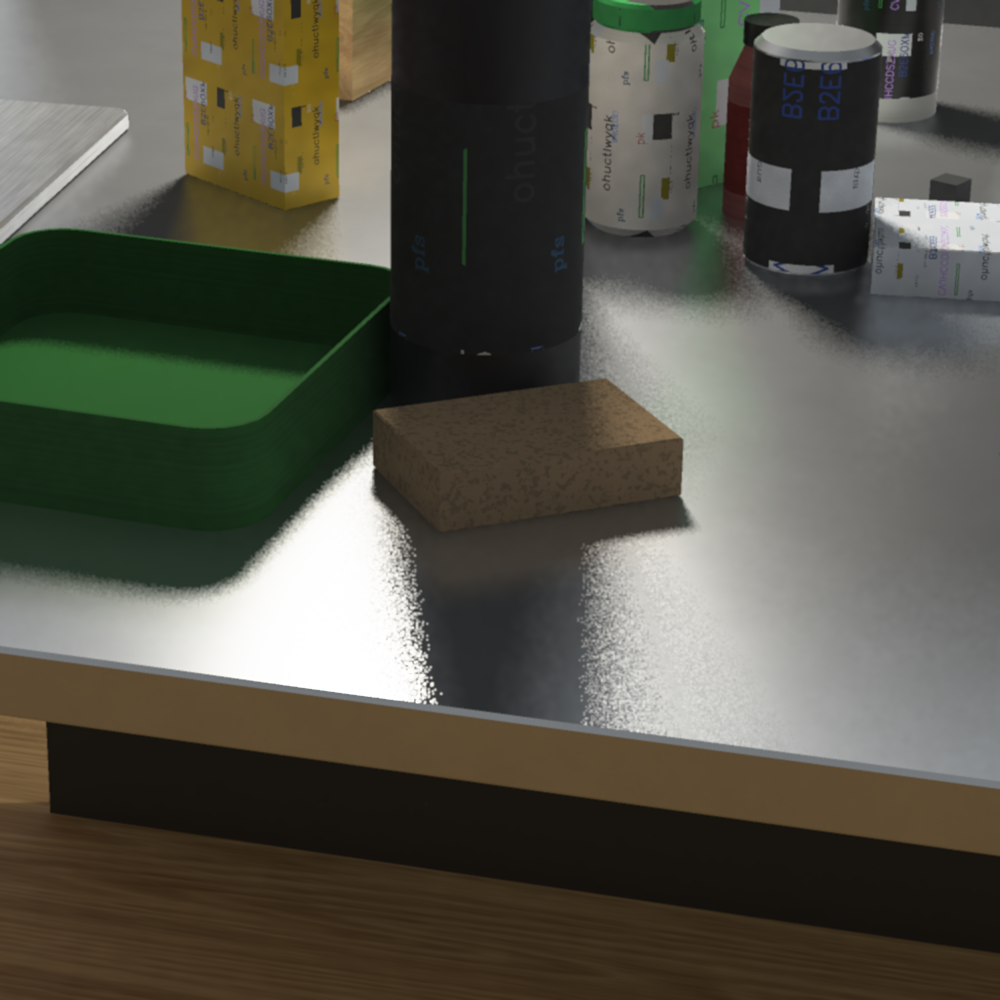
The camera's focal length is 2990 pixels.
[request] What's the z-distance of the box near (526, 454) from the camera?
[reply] 4.1 ft
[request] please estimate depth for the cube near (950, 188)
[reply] 5.5 ft
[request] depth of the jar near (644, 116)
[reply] 5.2 ft
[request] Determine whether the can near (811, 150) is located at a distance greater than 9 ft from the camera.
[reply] no
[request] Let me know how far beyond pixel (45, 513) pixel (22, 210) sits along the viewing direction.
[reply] 1.1 ft
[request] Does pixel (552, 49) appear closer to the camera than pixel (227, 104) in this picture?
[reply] yes
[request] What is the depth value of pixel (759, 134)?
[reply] 5.1 ft
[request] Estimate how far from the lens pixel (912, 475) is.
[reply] 4.3 ft
